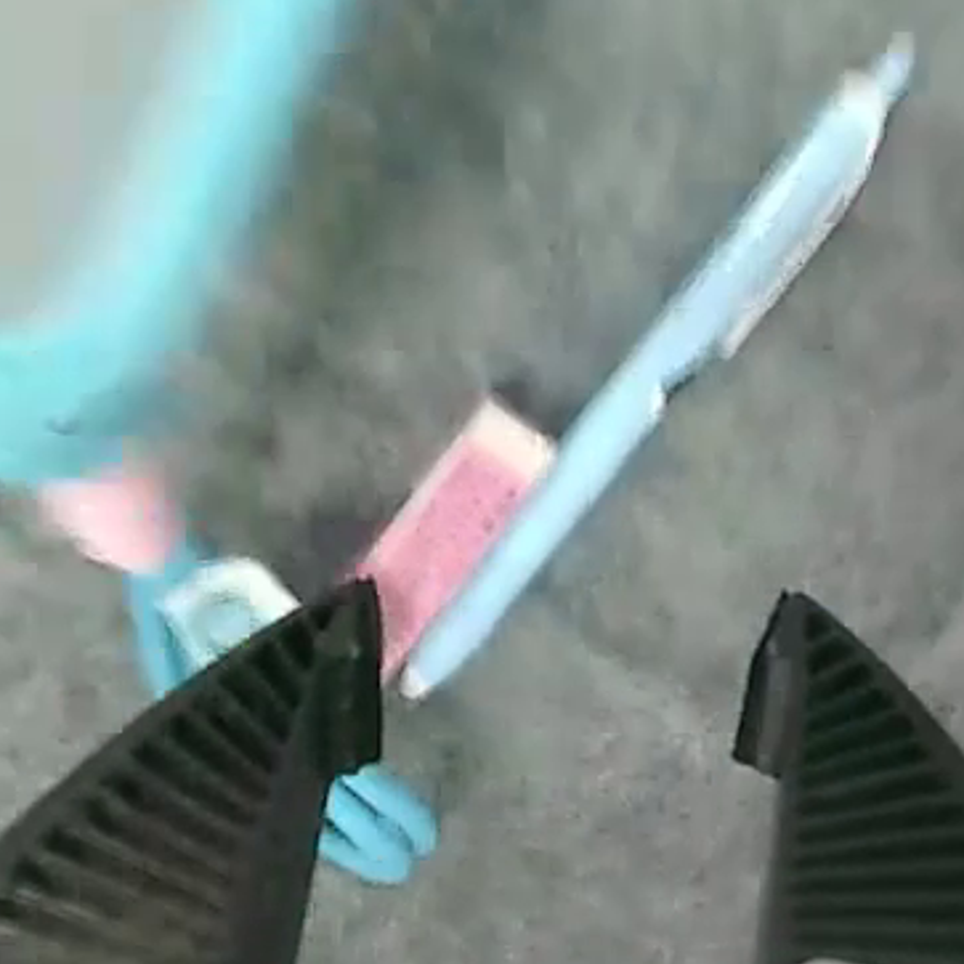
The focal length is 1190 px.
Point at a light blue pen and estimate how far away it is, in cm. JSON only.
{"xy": [675, 317], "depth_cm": 21.4}
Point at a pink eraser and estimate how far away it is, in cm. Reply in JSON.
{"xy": [447, 513], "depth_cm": 20.6}
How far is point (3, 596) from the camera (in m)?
0.222
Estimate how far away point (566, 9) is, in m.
0.206
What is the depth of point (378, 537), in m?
0.222
